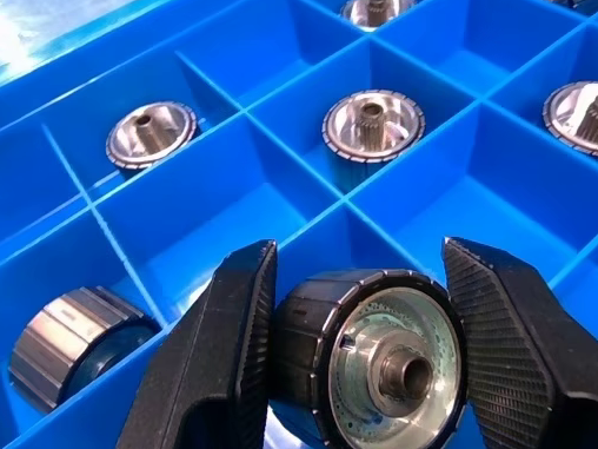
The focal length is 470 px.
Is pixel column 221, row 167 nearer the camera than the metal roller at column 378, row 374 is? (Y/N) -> N
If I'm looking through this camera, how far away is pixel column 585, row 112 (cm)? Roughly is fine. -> 15
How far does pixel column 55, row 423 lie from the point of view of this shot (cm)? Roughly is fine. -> 11
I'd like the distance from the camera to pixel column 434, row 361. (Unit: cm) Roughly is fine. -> 8
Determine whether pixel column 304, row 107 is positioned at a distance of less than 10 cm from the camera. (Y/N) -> N
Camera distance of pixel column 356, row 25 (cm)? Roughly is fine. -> 18
